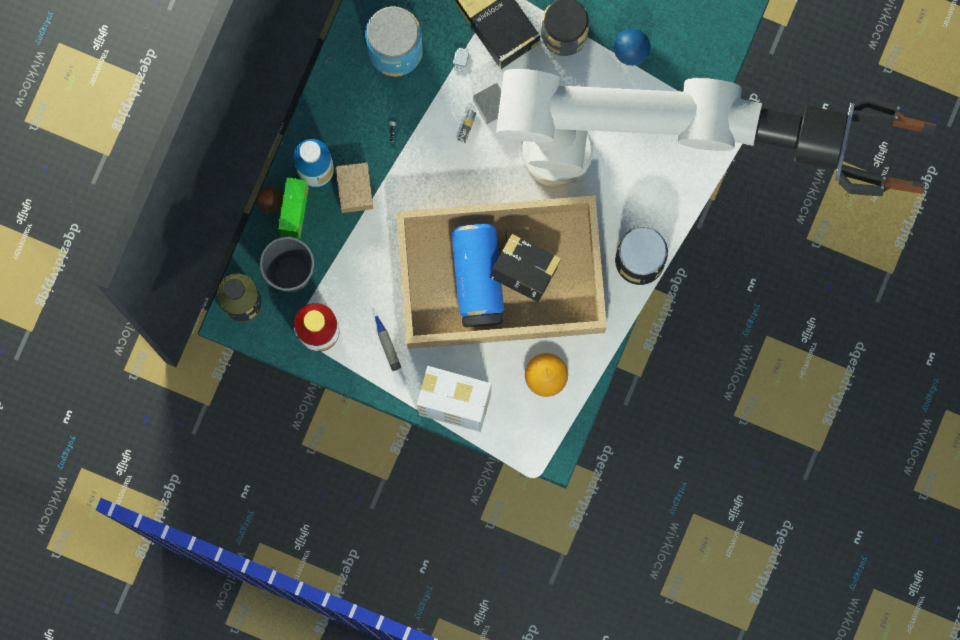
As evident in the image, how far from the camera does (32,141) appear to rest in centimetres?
599.9

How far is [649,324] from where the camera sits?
19.537 feet

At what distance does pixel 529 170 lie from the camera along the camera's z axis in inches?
202.48

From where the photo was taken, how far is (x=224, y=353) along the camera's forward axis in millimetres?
5952

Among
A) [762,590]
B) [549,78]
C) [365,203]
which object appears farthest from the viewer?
[762,590]

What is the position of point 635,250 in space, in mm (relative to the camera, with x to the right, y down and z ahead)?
(231, -103, 5043)

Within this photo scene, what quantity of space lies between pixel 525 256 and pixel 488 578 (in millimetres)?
989

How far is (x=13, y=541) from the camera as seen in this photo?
5914mm

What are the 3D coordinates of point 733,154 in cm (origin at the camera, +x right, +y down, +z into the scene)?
(38.7, -25.3, 517.4)

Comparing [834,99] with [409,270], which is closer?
[409,270]

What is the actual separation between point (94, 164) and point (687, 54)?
1286 mm

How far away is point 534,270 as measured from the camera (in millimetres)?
5070

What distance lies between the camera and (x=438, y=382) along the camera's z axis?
4.964m

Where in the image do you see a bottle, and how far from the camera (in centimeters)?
(317, 327), 501.1 centimeters

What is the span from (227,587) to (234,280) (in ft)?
3.488

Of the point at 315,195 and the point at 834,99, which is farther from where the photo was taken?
the point at 834,99

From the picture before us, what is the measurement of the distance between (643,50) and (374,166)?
0.446 metres

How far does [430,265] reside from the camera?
5.152 m
